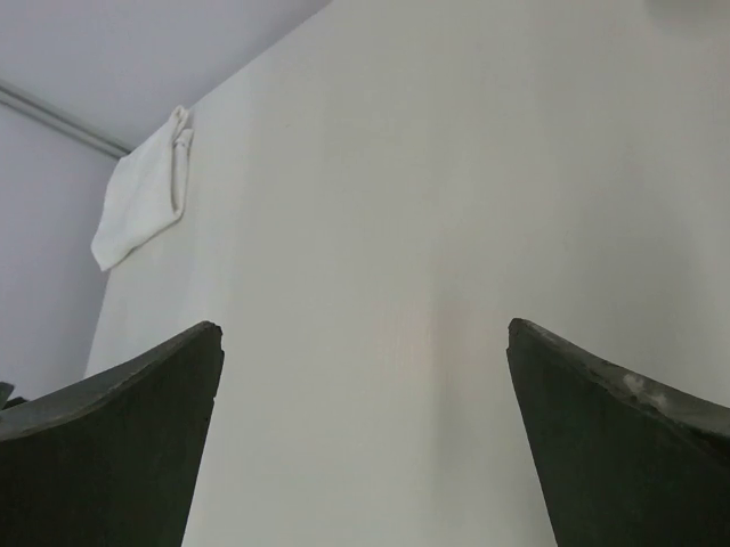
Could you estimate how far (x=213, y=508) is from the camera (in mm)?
480

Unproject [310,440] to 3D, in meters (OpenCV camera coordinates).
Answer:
(-0.047, 0.145, 0.423)

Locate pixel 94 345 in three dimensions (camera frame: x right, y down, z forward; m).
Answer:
(-0.444, 0.119, 0.798)

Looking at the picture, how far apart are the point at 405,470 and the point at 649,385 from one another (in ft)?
0.948

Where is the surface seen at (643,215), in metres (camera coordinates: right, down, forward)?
(0.173, -0.036, 0.301)

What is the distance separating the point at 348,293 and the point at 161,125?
577 millimetres

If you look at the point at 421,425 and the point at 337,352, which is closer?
the point at 421,425

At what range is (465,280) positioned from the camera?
1.217 feet

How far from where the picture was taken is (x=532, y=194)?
0.357m

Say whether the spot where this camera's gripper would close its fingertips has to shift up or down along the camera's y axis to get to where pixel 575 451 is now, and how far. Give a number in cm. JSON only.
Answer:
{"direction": "down", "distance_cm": 2.0}

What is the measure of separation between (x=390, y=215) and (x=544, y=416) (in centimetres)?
33.8

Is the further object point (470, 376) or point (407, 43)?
point (407, 43)

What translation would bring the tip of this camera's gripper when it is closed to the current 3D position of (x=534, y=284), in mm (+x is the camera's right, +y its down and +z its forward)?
(116, -10, 185)

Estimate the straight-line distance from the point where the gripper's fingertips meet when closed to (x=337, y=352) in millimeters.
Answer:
293

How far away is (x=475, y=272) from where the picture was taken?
368 mm

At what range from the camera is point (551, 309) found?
0.321 m

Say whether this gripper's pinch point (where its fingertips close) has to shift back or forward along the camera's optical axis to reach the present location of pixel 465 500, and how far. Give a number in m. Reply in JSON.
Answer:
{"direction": "forward", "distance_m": 0.169}

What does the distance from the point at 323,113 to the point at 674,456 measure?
21.75 inches

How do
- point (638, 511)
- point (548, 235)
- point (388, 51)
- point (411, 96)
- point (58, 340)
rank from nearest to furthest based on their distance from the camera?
point (638, 511)
point (548, 235)
point (411, 96)
point (388, 51)
point (58, 340)

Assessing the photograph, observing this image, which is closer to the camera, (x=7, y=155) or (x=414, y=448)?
(x=414, y=448)

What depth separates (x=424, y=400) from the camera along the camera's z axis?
14.25 inches

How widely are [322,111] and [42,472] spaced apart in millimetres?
551

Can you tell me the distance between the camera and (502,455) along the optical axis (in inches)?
12.28

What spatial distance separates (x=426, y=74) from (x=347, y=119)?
102mm

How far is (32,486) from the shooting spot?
2.56 inches

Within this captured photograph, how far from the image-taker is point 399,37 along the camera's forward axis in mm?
521

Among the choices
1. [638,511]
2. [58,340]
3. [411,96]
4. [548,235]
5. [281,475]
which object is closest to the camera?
[638,511]
